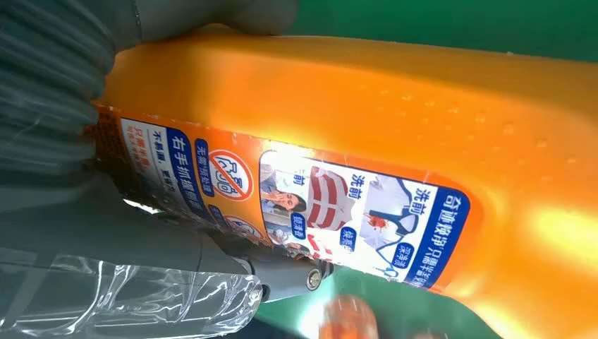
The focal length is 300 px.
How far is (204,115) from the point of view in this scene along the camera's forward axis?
0.274ft

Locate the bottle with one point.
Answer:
(395, 127)
